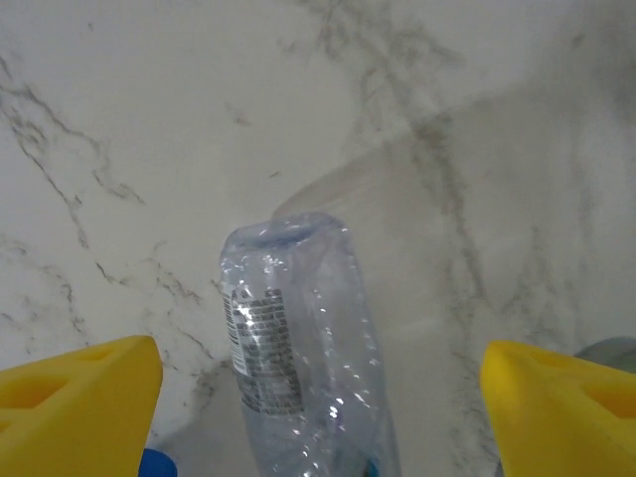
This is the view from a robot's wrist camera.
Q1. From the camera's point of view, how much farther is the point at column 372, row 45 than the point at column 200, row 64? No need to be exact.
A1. About 3 cm

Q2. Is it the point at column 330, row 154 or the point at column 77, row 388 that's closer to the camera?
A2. The point at column 77, row 388

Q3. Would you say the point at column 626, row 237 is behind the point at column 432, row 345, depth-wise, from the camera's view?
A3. Yes

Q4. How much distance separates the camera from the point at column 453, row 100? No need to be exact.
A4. About 20 cm

